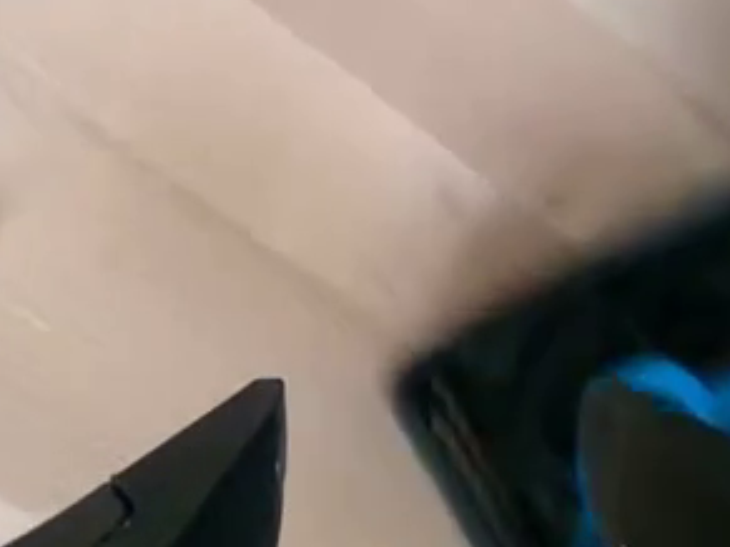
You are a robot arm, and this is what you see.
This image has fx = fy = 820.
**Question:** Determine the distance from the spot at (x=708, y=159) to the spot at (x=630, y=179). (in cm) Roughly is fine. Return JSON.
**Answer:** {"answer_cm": 2}

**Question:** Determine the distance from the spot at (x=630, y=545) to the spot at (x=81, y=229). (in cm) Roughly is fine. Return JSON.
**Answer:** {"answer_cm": 16}

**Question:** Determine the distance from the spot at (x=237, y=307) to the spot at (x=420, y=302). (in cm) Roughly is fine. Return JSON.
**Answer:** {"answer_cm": 5}

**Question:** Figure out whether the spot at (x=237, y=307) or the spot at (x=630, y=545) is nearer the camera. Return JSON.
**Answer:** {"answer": "spot at (x=630, y=545)"}

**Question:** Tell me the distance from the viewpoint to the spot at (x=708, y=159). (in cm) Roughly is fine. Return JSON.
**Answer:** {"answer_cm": 21}

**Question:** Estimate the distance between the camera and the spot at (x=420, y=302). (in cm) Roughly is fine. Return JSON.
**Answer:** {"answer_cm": 21}

